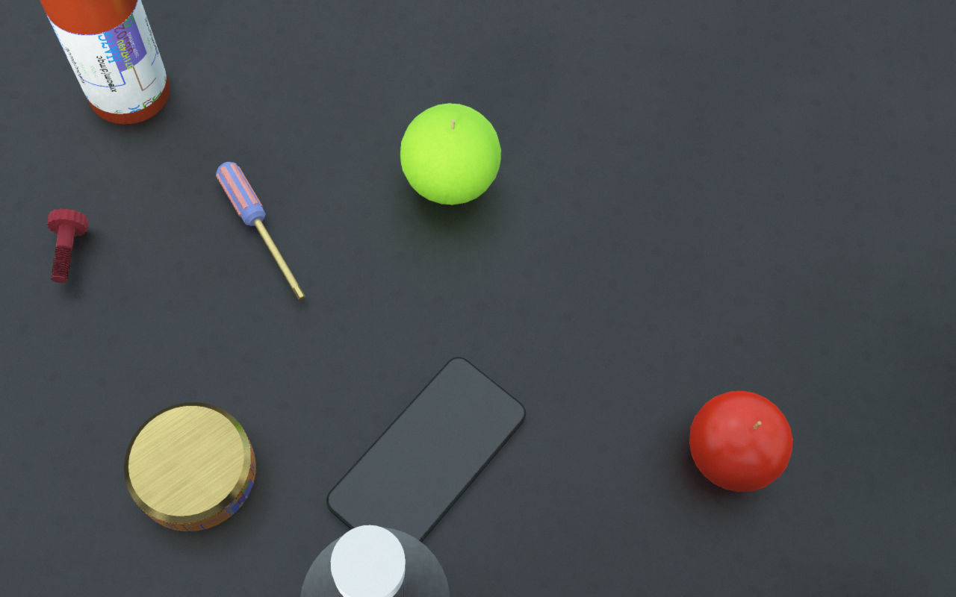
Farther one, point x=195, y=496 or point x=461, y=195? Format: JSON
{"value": "point x=461, y=195"}
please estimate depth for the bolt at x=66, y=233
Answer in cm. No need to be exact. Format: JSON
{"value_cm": 77}
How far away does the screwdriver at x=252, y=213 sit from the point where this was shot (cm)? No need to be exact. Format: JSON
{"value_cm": 79}
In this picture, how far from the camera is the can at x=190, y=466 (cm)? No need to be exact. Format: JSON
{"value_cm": 69}
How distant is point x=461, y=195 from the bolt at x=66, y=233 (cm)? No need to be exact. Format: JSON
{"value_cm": 30}
